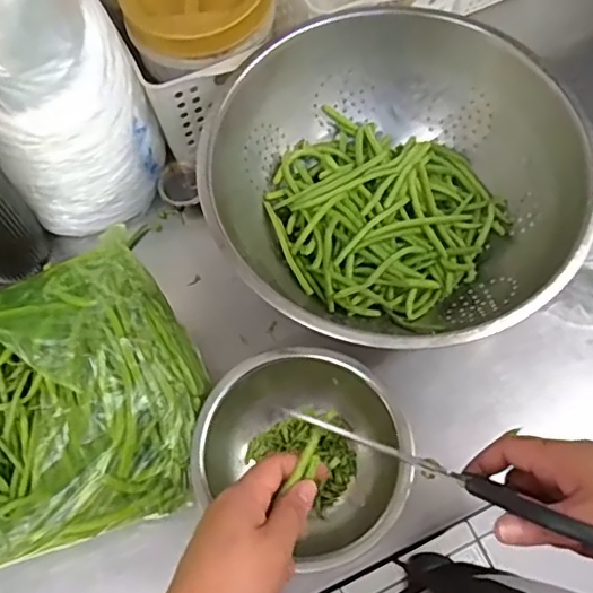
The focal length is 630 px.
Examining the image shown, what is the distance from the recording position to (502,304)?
541 millimetres

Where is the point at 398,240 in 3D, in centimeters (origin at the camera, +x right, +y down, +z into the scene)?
(9.8, -5.4, 60.7)

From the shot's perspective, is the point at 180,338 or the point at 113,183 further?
the point at 113,183

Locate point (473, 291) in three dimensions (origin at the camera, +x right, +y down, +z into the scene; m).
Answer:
(0.167, -0.004, 0.596)

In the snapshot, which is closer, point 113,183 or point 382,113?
point 113,183

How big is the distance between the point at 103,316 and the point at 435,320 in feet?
0.96

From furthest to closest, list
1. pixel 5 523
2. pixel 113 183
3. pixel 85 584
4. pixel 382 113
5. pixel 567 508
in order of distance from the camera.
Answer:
pixel 382 113
pixel 113 183
pixel 85 584
pixel 5 523
pixel 567 508

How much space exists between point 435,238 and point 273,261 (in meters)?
0.15

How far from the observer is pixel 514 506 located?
1.281ft

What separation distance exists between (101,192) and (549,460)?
45.4 centimetres

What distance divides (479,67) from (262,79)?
0.682 feet

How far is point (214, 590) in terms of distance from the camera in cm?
36.7

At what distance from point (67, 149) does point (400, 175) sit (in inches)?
12.05

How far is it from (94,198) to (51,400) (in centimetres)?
20.5

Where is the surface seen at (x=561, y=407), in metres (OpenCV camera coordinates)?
(0.241, 0.101, 0.578)

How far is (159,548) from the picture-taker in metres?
0.55

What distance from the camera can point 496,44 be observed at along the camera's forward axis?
58.0 cm

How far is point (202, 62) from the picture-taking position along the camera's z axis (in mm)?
583

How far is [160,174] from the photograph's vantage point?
675 millimetres

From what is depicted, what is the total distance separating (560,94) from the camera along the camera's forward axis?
552 millimetres

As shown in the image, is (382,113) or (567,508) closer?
(567,508)

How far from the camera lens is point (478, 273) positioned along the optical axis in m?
0.61

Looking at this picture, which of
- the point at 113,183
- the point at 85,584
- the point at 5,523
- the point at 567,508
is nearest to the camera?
the point at 567,508
